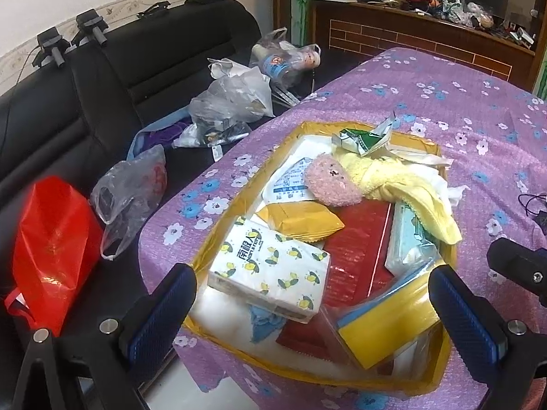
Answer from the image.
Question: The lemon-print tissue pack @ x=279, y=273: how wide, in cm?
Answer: approximately 7.2cm

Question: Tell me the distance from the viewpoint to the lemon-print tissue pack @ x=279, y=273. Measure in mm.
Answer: approximately 174mm

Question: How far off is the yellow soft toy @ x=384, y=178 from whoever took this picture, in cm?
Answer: approximately 26.0cm

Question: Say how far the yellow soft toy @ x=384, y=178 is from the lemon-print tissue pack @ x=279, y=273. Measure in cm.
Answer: approximately 13.8cm

